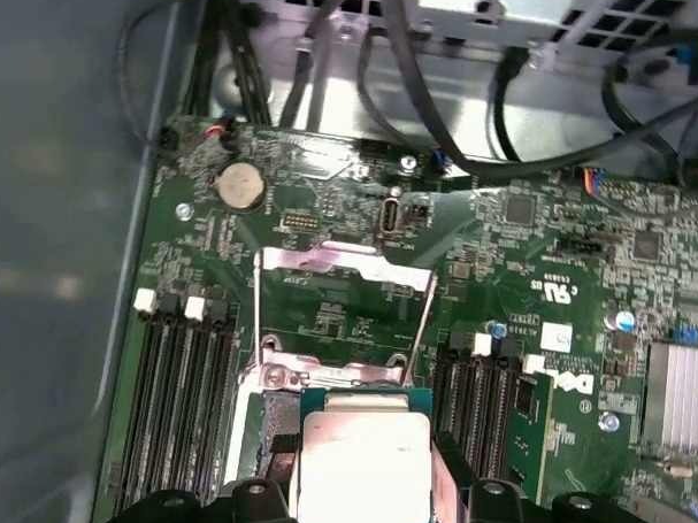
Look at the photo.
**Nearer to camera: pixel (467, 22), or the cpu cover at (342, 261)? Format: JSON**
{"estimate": "pixel (467, 22)"}

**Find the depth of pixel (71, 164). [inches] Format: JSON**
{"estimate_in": 5.8}

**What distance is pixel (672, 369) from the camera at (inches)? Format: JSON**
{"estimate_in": 7.4}

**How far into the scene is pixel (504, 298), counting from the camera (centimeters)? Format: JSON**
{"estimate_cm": 20.0}

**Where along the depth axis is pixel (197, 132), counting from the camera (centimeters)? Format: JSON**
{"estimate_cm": 20.3}

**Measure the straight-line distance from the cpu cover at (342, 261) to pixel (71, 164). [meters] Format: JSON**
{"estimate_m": 0.106}

